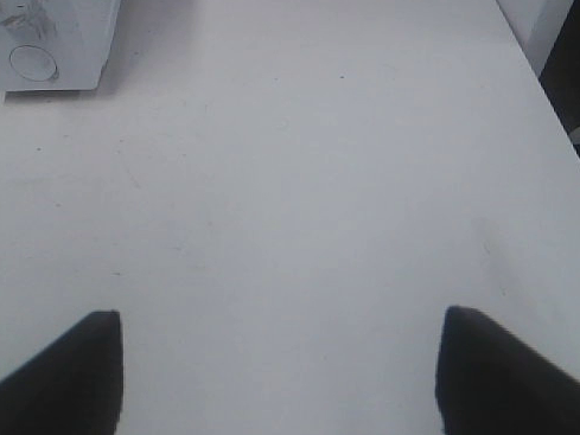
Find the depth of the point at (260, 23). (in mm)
605

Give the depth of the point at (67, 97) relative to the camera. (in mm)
524

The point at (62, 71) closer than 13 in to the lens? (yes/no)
No.

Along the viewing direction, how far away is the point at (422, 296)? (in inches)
16.0

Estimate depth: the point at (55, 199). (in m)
0.453

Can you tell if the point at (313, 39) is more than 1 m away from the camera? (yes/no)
No.

